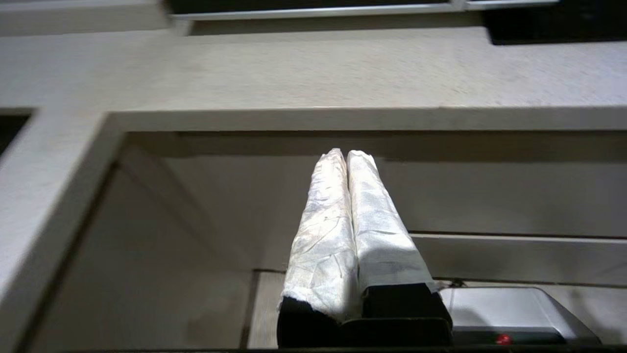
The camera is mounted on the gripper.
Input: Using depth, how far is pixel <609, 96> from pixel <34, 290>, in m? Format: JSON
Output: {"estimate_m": 0.618}
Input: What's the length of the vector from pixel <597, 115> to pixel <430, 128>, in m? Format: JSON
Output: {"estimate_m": 0.168}
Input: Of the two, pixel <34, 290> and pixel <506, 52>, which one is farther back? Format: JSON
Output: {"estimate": "pixel <506, 52>"}
